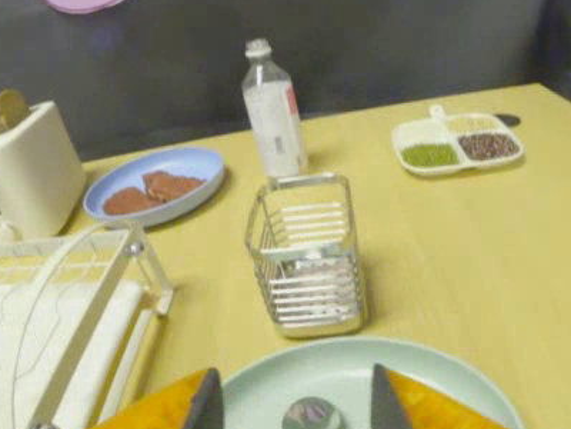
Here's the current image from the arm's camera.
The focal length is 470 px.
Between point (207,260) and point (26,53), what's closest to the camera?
point (207,260)

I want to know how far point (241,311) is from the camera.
0.407 m

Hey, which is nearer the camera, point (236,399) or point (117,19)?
point (236,399)

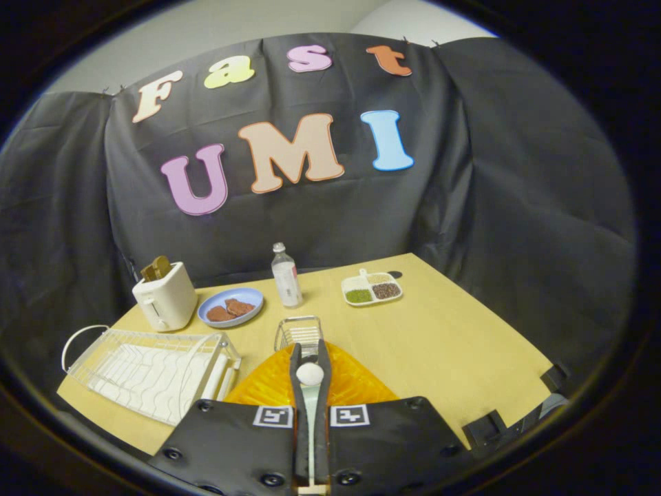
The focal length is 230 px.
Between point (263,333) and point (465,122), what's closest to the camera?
point (263,333)

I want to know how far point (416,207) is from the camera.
0.830 m

